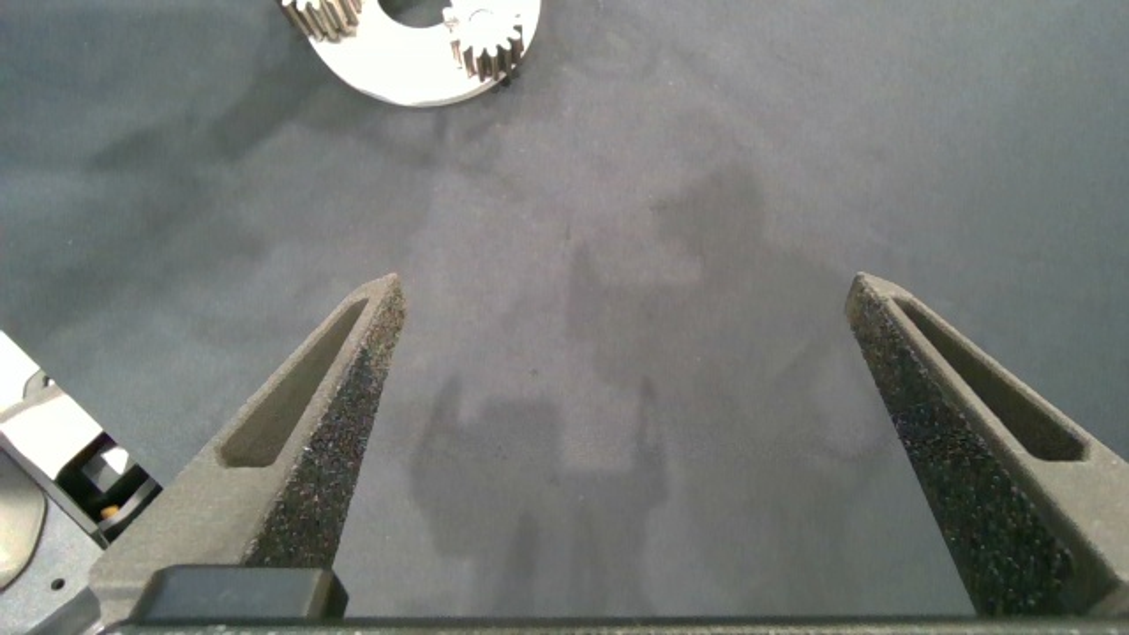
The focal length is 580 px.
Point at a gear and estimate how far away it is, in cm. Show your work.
Location: (477, 32)
Opposite edges: (452, 40), (523, 40)
Span in pixels = 523 - 452 = 71 px
True span ≈ 3.8 cm
Distance = focal length * true span / span in pixels = 580 * 3.8 / 71 = 31.0 cm
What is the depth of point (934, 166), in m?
0.34
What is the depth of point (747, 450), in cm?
31.5
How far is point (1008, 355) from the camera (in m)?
0.33
